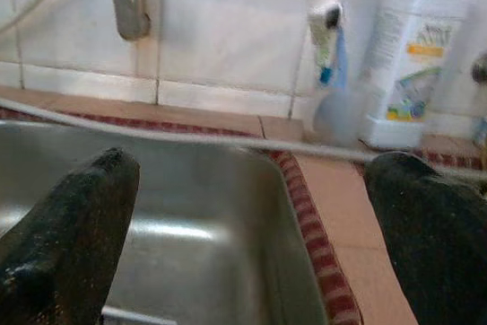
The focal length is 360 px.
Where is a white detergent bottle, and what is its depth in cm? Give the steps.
Location: (422, 13)
Opposite edges: (374, 34), (444, 61)
Span in pixels = √((444 - 374)² + (61 - 34)²) = 75 px
Physical span ≈ 8.7 cm
Distance = focal length × physical span / span in pixels = 360 × 8.7 / 75 = 41.8 cm
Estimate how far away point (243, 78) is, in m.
0.509
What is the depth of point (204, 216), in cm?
48.7
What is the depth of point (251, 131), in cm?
47.3
